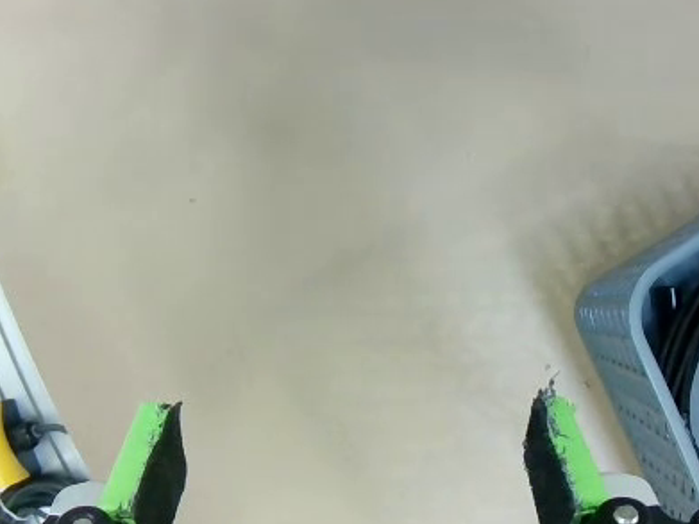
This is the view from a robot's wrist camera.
> Let me know the depth of point [483, 362]. Use centimetres. Digits only.
35.4
> distance point [356, 88] and point [279, 358]
Use centimetres. Digits only.
16.1
> What's the distance to point [417, 465] from the camera position, in centimetres? Digits only.
35.5
> Point [483, 362] to point [397, 76], how far, in centimetres? Digits only.
17.1
> Checking: how far is point [279, 358] from my camera right now, in centimetres? Digits only.
36.4
> Tell me the distance from the viewpoint to point [267, 220]. Use centimetres. Digits only.
36.7
